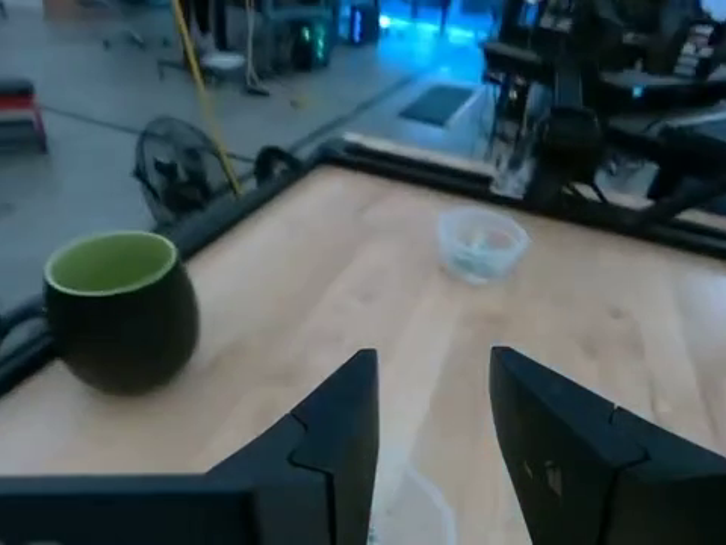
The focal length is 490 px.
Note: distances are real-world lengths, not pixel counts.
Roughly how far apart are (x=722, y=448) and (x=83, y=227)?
253.5cm

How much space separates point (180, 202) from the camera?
1.922 metres

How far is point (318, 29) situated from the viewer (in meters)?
5.012

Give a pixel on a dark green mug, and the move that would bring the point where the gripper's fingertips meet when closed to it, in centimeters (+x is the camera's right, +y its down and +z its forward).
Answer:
(121, 309), offset (-17.7, 0.5, 22.7)

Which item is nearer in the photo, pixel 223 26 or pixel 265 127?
pixel 265 127

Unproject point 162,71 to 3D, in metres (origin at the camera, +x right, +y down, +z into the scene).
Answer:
(-1.919, -1.925, 4.780)

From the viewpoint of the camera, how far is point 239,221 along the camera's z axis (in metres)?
0.643

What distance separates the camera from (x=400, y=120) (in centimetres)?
398.9

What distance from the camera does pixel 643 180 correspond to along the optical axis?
3.358 feet

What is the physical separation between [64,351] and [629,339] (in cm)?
51.7

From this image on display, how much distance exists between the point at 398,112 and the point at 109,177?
2.337 m

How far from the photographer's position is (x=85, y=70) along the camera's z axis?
458.1cm

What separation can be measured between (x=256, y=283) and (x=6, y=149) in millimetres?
3294

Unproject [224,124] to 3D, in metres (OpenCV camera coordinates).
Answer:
(-0.990, -1.060, 3.566)

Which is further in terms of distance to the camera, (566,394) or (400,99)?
(400,99)

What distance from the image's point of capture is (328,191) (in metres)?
0.752

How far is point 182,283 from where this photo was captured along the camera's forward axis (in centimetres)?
37.3

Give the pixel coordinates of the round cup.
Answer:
[481,246]

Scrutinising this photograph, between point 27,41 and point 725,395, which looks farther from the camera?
point 27,41
